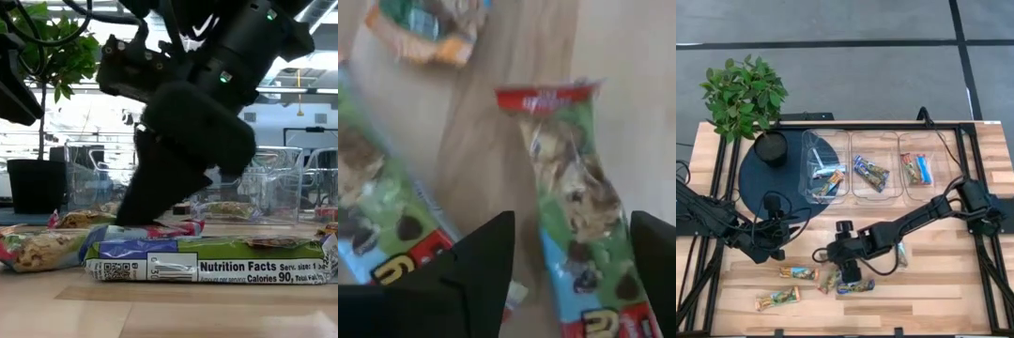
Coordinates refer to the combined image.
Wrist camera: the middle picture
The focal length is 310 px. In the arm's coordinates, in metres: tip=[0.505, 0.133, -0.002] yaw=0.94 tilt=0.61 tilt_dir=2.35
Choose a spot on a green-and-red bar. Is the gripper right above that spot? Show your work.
Green-and-red bar: pixel (572, 188)
Spot straight below the gripper: (573, 223)
Gap right in the image ≈ -0.003 m
Gap up in the image ≈ 0.011 m
Image right, in the arm's axes = (cos(yaw), sin(yaw)) = (cos(0.94), sin(0.94)) = (0.590, 0.808)
Image up, in the arm's axes = (-sin(yaw), cos(yaw)) = (-0.808, 0.590)
Move = gap right × image right + gap up × image up = -0.003 × (0.590, 0.808) + 0.011 × (-0.808, 0.590) = (-0.011, 0.004) m
Goal = tip + move = (0.505, 0.133) + (-0.011, 0.004) = (0.494, 0.137) m
Distance to move = √((-0.011)² + 0.004²) = 0.012 m
Lined up (within 0.02 m)? 0.012 < 0.02, so yes
